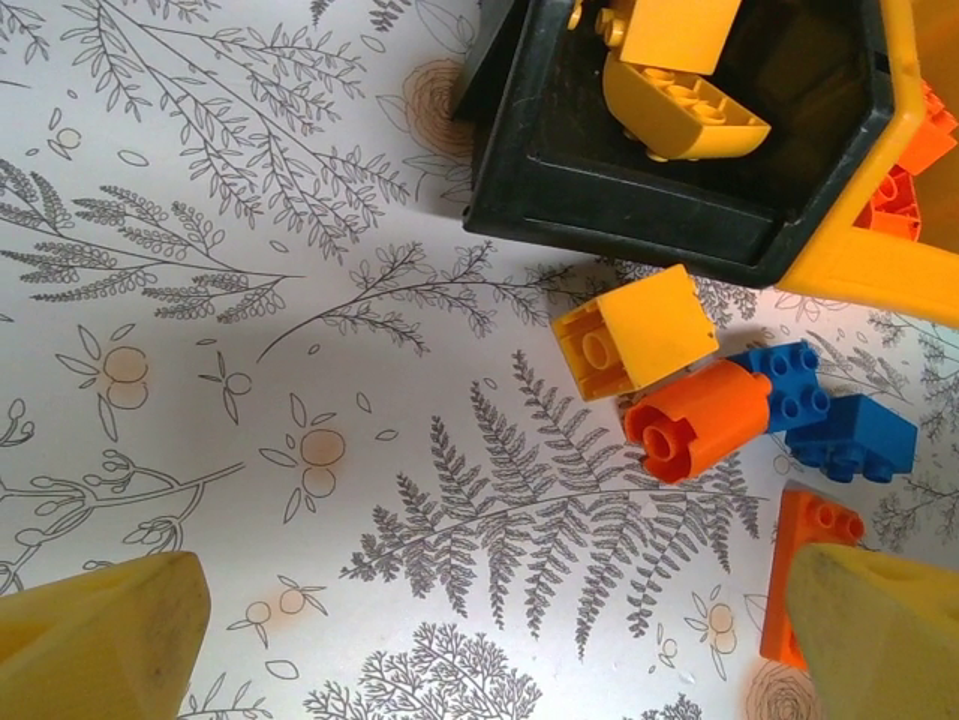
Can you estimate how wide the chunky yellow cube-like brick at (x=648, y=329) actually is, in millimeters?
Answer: 31 mm
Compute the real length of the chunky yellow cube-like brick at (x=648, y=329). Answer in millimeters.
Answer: 48 mm
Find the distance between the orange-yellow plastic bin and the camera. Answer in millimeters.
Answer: 214 mm
